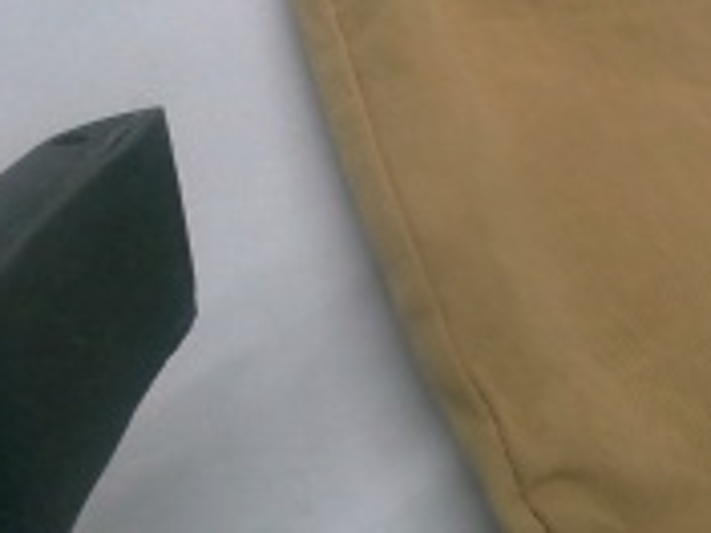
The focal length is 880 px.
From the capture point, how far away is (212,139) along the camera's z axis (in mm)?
154

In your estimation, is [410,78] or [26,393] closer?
[26,393]

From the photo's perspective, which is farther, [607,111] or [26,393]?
[607,111]

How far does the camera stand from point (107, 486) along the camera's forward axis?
131 mm

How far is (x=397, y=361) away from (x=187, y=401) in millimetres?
32

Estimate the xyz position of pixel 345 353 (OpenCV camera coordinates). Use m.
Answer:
(-0.001, 0.014, 0.142)

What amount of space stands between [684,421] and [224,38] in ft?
0.343

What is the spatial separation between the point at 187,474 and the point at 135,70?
71 mm

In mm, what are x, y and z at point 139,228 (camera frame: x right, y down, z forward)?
(-22, -4, 95)

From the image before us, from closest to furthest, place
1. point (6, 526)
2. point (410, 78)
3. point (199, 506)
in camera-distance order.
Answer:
point (6, 526)
point (199, 506)
point (410, 78)

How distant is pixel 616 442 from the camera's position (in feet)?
0.436

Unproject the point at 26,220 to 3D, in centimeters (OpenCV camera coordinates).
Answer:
(-2.7, -0.4, 7.8)

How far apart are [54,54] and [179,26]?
22 millimetres

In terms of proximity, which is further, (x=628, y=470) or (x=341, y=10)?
(x=341, y=10)

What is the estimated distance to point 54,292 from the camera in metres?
0.081

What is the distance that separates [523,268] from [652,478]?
0.127ft

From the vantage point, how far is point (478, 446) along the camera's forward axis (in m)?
0.131

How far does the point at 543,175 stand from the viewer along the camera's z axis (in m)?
0.151

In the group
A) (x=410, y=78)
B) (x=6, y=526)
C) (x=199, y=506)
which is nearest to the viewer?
(x=6, y=526)

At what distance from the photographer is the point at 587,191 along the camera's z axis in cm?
15.1

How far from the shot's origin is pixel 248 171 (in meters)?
0.153

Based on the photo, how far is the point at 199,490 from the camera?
0.433 ft

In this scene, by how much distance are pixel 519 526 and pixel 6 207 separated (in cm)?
8.4
